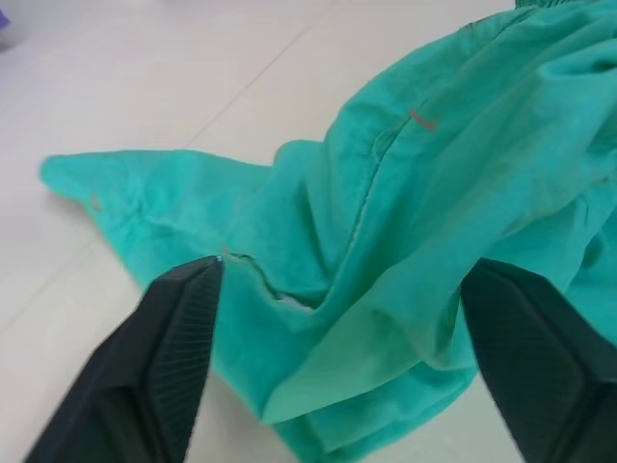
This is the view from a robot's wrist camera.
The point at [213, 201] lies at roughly 0.205 meters from the camera.
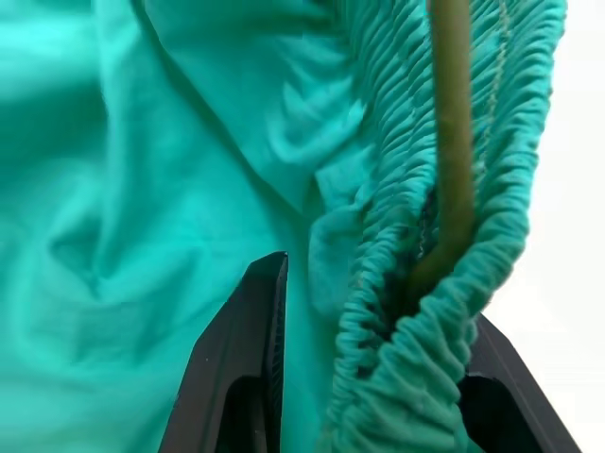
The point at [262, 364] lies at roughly 0.061 meters from the camera.
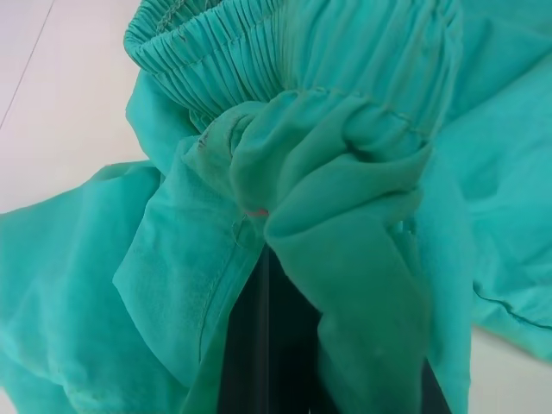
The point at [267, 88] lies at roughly 0.095 meters from the camera.
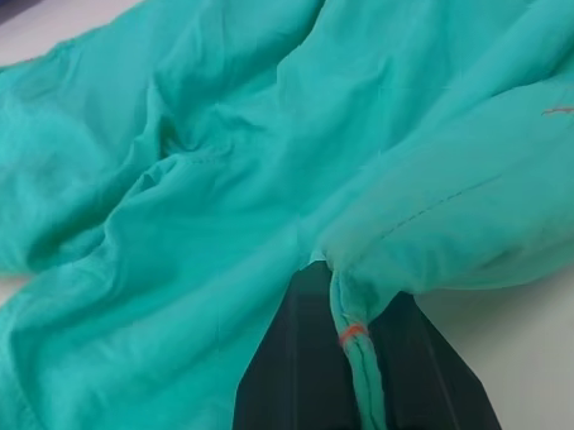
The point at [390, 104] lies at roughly 0.190 meters from the camera.
